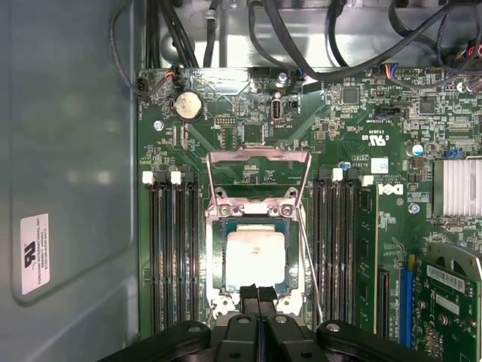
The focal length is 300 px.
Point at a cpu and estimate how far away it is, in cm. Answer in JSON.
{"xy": [256, 256], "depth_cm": 22.2}
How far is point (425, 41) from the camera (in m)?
0.219
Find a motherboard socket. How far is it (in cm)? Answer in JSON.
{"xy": [219, 260], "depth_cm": 22.9}
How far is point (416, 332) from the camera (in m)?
0.211
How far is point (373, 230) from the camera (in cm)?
19.9
